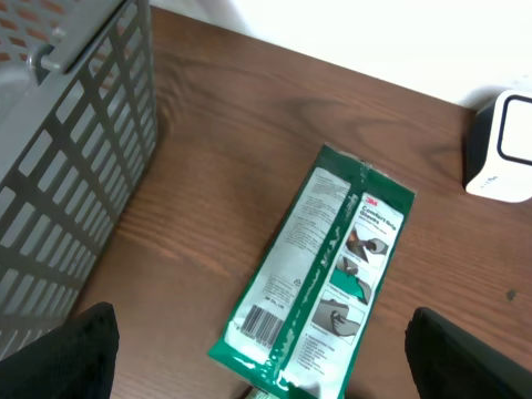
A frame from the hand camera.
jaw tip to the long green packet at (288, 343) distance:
11 inches
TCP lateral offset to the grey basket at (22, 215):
5 inches to the left
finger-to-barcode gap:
11 inches
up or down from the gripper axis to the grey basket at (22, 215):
down
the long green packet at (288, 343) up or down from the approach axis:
down
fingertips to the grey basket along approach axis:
4 inches
